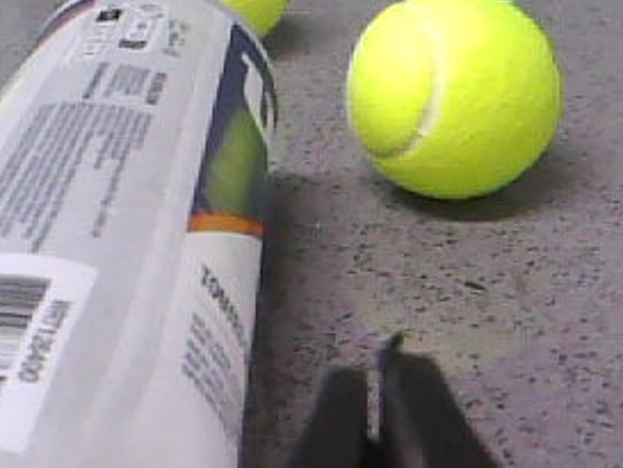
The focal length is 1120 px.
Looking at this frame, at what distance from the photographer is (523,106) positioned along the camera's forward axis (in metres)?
0.329

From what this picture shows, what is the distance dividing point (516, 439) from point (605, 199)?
12.6 cm

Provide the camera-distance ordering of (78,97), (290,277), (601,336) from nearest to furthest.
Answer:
1. (78,97)
2. (601,336)
3. (290,277)

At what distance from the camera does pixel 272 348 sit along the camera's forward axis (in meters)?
0.291

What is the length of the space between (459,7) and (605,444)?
0.462 ft

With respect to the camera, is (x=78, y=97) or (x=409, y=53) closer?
(x=78, y=97)

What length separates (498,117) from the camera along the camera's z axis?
32.6 cm

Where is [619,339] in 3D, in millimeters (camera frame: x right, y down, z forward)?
(80, 27, 292)

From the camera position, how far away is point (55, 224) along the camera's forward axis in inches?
7.90

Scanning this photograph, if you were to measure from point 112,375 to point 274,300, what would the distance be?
13.8 centimetres

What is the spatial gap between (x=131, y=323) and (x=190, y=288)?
2.1 cm

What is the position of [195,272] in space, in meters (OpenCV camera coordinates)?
(-0.021, 0.007, 0.209)

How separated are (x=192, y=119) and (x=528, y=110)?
12.0 centimetres

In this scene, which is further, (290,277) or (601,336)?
(290,277)

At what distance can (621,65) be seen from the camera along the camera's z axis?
46.6cm

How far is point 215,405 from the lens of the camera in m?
0.189

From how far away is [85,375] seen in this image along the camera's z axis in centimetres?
17.0

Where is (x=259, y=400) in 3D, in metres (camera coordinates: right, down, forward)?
(-0.012, 0.039, 0.273)

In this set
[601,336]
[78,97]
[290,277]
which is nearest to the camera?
[78,97]

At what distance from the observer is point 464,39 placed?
326mm

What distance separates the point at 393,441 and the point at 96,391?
82mm

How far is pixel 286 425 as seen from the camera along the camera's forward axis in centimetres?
26.4
